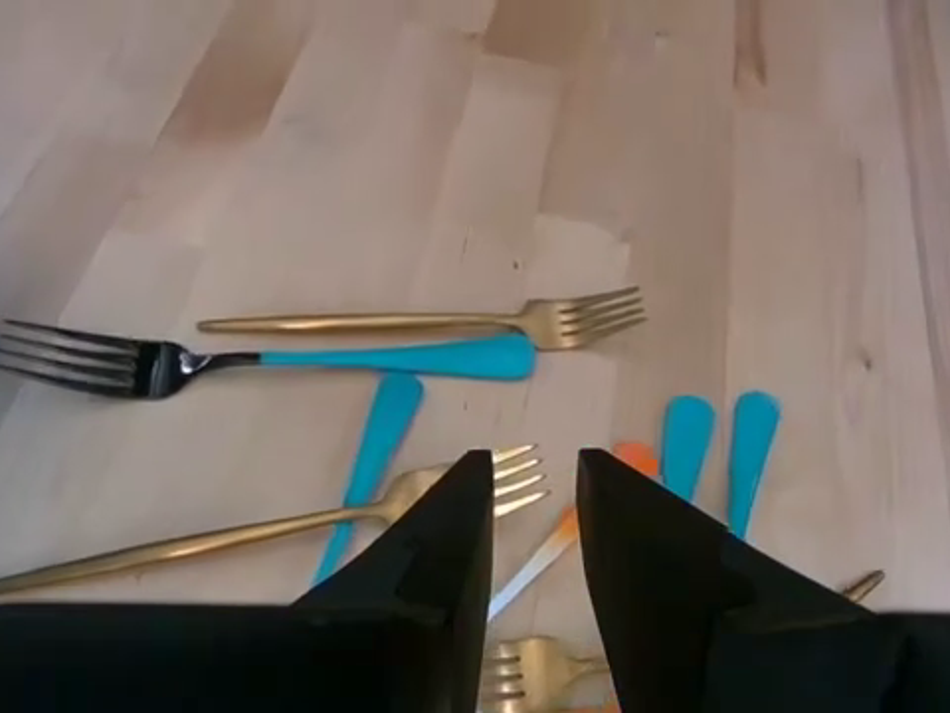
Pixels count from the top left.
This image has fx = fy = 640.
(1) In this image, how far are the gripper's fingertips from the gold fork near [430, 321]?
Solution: about 17.0 cm
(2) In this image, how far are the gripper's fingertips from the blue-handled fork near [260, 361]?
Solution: about 18.0 cm
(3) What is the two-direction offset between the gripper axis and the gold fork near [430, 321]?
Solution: 2.9 cm left, 2.2 cm down
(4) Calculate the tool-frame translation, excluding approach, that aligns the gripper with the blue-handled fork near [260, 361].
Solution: 9.7 cm left, 3.3 cm down
